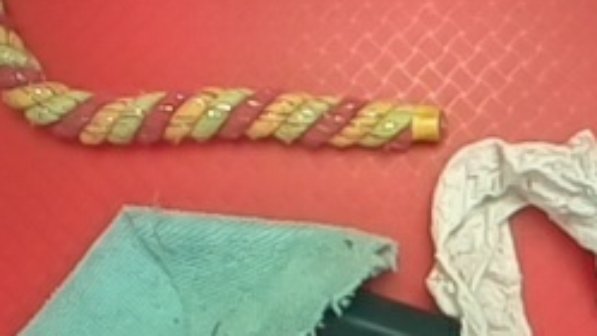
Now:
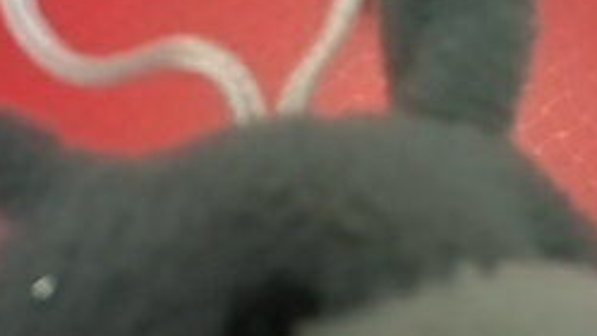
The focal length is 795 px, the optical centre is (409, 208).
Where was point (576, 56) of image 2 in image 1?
out of view
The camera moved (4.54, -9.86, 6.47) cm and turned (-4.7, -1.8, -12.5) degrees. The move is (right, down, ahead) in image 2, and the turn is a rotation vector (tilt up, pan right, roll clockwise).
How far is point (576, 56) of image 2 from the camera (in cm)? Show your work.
Match in image 1: out of view, so can't triangulate
Estimated depth ≈ 22.6 cm
